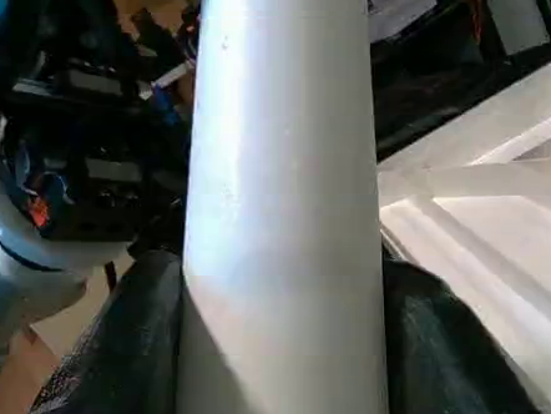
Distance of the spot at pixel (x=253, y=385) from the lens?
roughly 0.085 m
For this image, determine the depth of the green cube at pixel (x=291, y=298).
I don't see the green cube anywhere in the frame.
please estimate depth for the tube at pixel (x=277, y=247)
roughly 0.093 m
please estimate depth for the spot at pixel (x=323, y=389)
roughly 0.086 m
